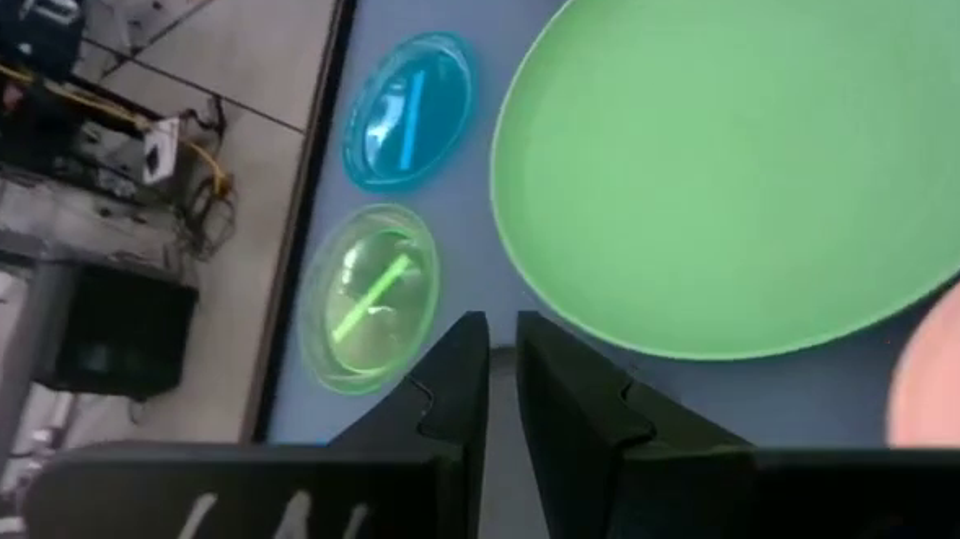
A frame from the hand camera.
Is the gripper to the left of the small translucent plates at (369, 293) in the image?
Nope
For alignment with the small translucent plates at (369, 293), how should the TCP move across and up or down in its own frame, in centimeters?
Move 8.1cm to the left and 13.2cm down.
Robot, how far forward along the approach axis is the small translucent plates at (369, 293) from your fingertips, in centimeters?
31.4cm along the approach axis.
